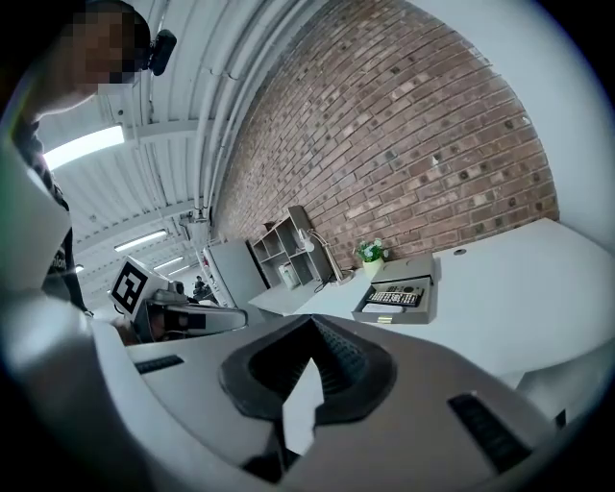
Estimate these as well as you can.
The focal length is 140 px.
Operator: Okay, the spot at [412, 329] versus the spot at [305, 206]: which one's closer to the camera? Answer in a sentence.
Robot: Pretty sure it's the spot at [412, 329].
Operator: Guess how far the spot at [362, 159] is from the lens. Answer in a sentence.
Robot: I'd say 68.0 cm.
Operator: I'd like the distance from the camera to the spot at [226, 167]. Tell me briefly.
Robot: 181.9 cm from the camera.
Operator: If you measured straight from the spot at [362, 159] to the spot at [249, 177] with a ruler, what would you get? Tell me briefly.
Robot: About 127.2 cm, straight-line.
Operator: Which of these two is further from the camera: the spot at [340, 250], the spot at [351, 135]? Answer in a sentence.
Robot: The spot at [340, 250] sits farther back.
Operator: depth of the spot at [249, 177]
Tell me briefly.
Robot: Around 146.3 cm.
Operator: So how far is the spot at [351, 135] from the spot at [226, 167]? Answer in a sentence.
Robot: My estimate is 194.1 cm.
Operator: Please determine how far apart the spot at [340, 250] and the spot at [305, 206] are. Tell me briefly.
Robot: Roughly 42.1 cm in a straight line.
